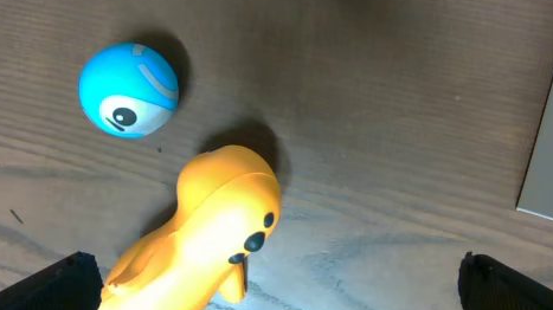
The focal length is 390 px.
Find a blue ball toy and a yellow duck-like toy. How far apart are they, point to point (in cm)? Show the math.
Blue ball toy: pixel (128, 81), depth ~ 21.8 cm
Yellow duck-like toy: pixel (181, 264), depth ~ 20.9 cm
Offset in the image plane ~ 10.6 cm
Depth offset = 21.8 - 20.9 = 0.9 cm
Total distance = sqrt(offset in the image plane**2 + depth offset**2) = sqrt(10.6**2 + 0.9**2) = 10.6 cm
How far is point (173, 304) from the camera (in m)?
0.211
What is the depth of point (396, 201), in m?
0.272
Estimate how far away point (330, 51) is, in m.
0.272
